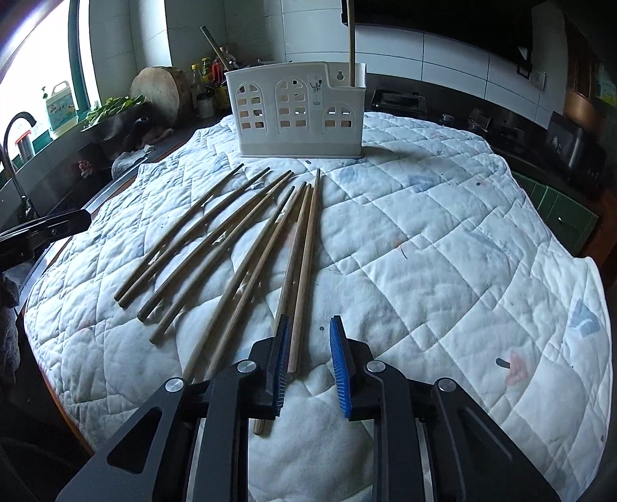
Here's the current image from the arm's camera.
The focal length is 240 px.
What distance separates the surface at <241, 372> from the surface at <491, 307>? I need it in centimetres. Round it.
around 18 centimetres
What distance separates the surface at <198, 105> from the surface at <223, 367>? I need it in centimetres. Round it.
around 95 centimetres
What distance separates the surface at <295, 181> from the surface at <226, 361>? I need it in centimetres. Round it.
around 21 centimetres
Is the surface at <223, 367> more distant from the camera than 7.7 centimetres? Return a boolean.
true
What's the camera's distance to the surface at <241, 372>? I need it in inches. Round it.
around 3 inches
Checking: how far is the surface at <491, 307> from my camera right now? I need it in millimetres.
around 142 millimetres
